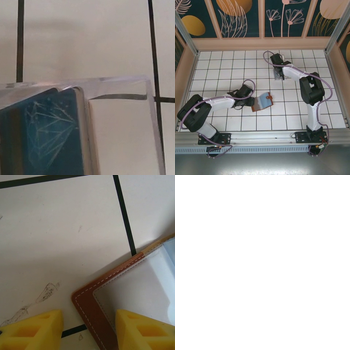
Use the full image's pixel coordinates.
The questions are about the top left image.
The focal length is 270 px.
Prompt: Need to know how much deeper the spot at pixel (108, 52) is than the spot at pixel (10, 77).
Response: 32mm.

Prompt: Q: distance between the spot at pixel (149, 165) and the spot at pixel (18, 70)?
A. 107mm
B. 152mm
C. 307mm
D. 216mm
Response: A

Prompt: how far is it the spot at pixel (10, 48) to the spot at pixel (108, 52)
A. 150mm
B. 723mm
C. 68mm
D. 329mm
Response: C

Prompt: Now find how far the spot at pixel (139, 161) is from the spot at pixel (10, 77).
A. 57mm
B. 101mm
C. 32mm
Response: B

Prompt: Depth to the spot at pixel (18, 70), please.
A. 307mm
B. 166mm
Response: B

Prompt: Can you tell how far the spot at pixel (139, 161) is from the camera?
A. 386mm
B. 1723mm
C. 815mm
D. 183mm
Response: D

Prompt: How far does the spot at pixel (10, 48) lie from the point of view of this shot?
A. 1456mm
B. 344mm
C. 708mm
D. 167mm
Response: D

